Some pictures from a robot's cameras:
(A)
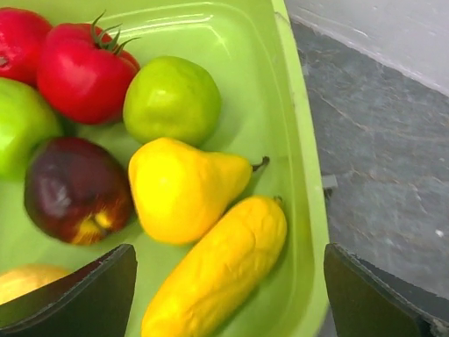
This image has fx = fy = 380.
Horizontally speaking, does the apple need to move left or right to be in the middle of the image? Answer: right
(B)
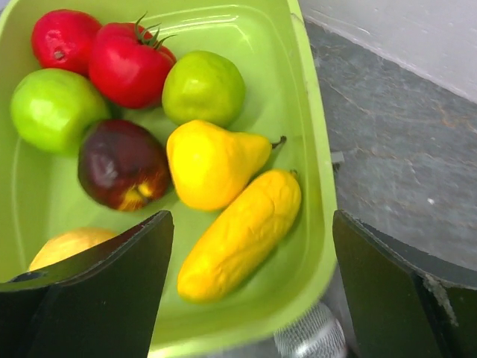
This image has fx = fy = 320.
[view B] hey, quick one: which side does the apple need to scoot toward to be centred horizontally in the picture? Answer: right
